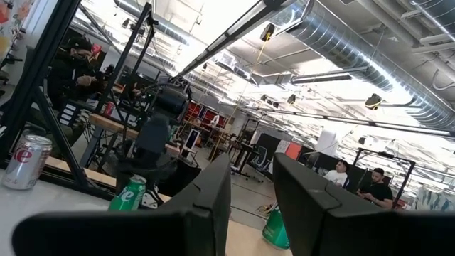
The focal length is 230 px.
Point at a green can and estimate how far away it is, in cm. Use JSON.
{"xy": [125, 202], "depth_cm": 54.2}
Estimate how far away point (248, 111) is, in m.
5.624
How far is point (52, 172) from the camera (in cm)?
66.2
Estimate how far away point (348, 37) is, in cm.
286.1
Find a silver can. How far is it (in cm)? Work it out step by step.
Location: (33, 148)
Edges: (15, 188), (39, 136)
Apparent size = sqrt((39 - 15)^2 + (188 - 136)^2) = 57 px
Physical size: about 13.0 cm
Depth = focal length * physical size / apparent size = 230 * 13.0 / 57 = 52.5 cm
